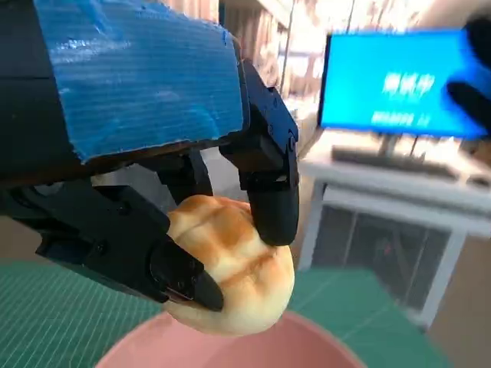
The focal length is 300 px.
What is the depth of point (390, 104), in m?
1.042
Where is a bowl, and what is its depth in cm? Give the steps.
Location: (161, 343)
Edge pixels: (121, 340), (336, 340)
Size in the image = 336 - 121 = 215 px
True size: about 16.6 cm
Distance = focal length * true size / size in the image = 300 * 16.6 / 215 = 23.2 cm
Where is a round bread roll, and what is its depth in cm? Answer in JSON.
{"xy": [253, 272], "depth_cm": 14.3}
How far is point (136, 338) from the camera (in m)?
0.225
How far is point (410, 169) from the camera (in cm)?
102.0
